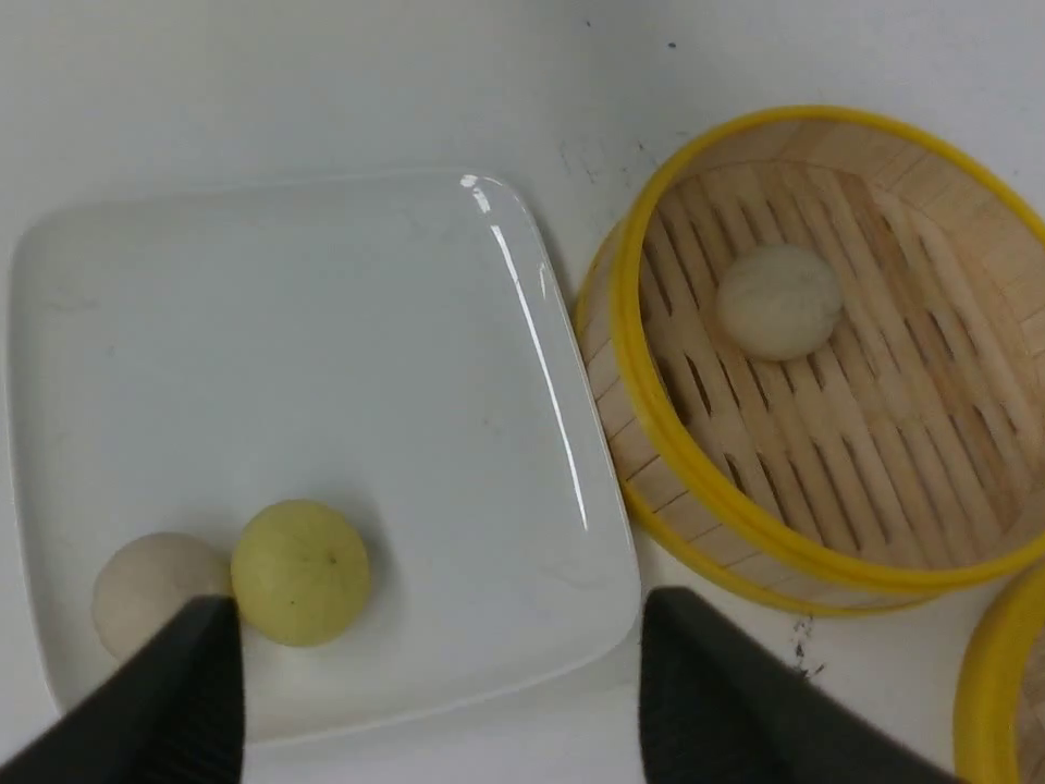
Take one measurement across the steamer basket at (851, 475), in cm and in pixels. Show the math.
True size ≈ 22.9 cm
Edges: (825, 107), (825, 613)
Size in the image = 613 - 107 = 506 px
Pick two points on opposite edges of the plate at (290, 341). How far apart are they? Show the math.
True size ≈ 24.2 cm
Edges: (17, 499), (590, 398)
Size in the image = sqrt((590 - 17)^2 + (499 - 398)^2) = 582 px
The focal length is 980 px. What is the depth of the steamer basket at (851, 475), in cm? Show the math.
Depth = focal length * true size / size in the image = 980 * 22.9 / 506 = 44.4 cm
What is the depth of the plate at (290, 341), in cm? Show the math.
Depth = focal length * true size / size in the image = 980 * 24.2 / 582 = 40.7 cm
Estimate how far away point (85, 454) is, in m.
0.404
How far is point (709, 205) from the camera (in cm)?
47.5
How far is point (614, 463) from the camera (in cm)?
42.9
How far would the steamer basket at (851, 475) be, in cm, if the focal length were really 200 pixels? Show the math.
Depth = focal length * true size / size in the image = 200 * 22.9 / 506 = 9.1 cm
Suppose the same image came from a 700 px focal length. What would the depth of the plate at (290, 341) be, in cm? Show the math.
Depth = focal length * true size / size in the image = 700 * 24.2 / 582 = 29.1 cm
